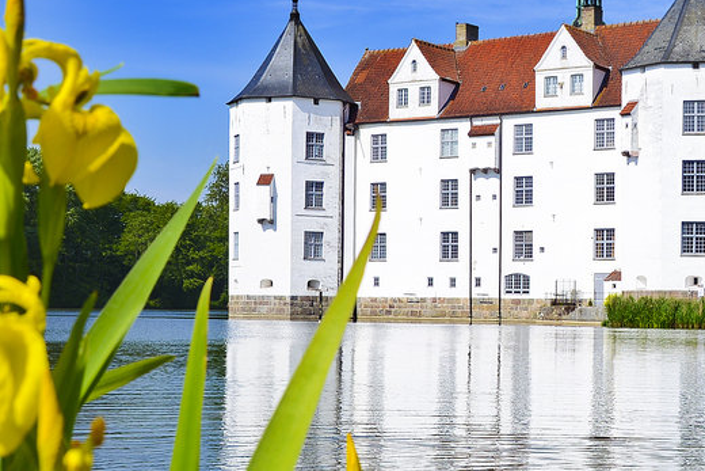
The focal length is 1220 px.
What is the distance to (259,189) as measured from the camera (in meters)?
43.3

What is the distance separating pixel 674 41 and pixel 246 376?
2783 cm

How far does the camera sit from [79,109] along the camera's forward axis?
775mm

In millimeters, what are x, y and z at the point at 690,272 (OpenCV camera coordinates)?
(10372, 1119, 36877)

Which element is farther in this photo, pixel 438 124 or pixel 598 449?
pixel 438 124

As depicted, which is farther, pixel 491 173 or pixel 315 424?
pixel 491 173

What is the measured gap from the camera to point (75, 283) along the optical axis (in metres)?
62.4

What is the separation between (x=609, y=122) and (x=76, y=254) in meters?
34.8

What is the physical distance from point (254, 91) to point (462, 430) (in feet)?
120

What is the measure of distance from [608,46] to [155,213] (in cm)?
3912

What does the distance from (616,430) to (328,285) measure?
1394 inches

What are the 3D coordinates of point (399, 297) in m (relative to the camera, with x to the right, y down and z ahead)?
(1.68, 2.20, 43.23)

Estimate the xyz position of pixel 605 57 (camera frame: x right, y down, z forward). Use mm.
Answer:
(8561, -6014, 40944)

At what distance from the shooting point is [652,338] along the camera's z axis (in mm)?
23595

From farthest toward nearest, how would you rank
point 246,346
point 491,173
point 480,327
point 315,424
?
1. point 491,173
2. point 480,327
3. point 246,346
4. point 315,424

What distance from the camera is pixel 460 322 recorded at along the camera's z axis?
3961cm

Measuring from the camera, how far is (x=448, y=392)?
1076 centimetres

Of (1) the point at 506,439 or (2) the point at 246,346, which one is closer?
(1) the point at 506,439

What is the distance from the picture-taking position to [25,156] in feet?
2.48

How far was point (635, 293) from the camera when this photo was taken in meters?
37.7

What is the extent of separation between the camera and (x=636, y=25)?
4143 cm

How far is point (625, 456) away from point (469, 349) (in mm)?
13021

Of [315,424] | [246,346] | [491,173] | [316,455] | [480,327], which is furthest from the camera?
[491,173]
